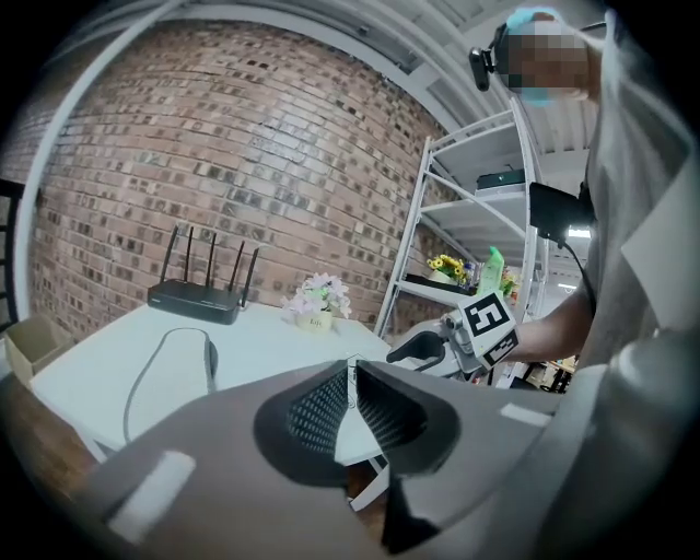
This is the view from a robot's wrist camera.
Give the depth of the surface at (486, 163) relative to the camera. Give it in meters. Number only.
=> 0.692
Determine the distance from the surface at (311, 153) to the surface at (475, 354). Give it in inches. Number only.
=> 33.6
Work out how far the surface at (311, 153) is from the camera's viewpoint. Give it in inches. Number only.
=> 24.4
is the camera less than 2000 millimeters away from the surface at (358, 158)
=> Yep
